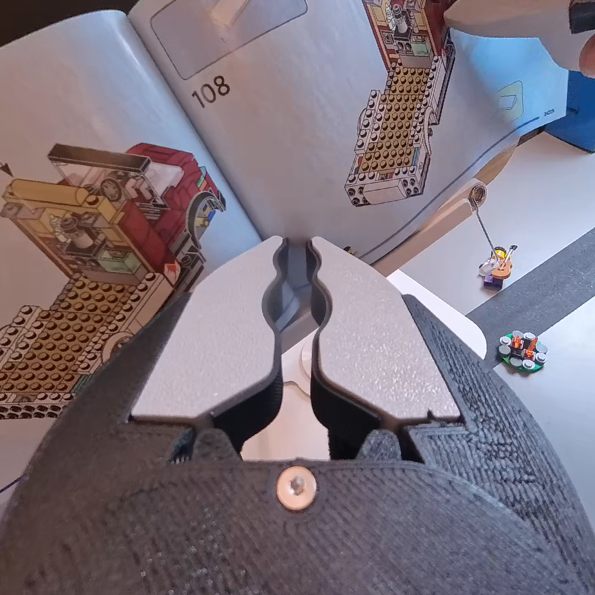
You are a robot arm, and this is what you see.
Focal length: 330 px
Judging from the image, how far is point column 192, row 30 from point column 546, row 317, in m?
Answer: ~0.322 meters
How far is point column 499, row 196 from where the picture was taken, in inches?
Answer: ~14.6 inches
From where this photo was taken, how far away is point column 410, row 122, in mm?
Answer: ~141 millimeters
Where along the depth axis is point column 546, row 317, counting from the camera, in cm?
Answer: ~28.0 centimeters
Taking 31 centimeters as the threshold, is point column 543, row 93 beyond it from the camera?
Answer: No
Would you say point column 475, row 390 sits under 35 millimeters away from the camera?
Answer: No
